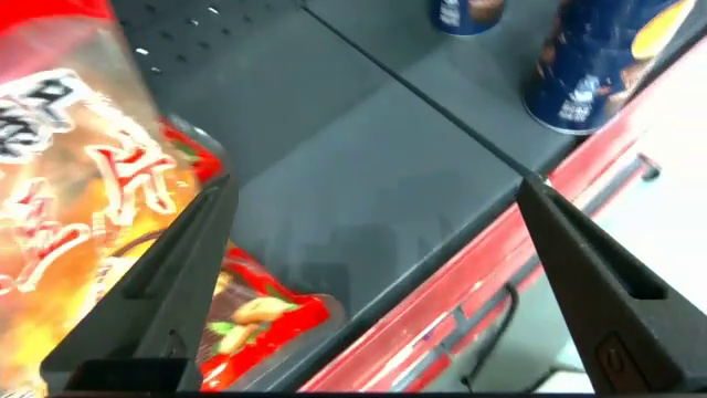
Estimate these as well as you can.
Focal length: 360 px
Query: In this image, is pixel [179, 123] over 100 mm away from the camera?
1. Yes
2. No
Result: 1. Yes
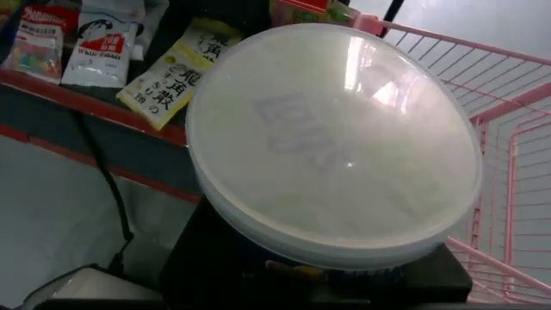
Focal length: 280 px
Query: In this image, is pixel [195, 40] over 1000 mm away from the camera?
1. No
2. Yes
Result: 1. No
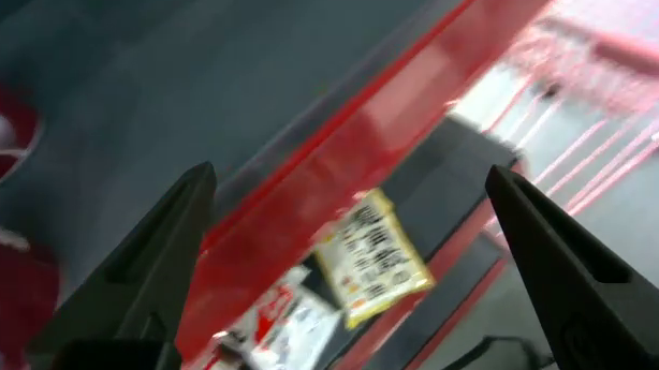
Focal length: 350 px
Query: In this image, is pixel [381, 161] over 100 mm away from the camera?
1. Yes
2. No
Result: 1. Yes
